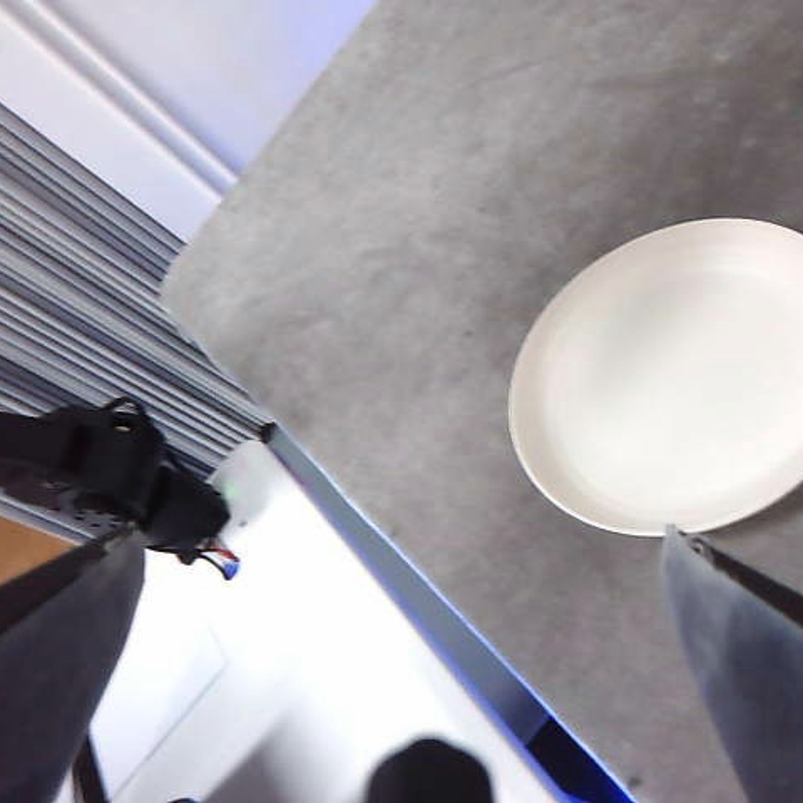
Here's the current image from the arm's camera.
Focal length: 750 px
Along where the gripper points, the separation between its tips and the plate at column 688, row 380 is 29.6 cm.
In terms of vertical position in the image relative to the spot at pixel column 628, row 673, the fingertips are further up.
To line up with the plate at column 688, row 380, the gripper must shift right.
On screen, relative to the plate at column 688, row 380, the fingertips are lower.
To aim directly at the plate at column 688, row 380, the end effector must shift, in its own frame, down.
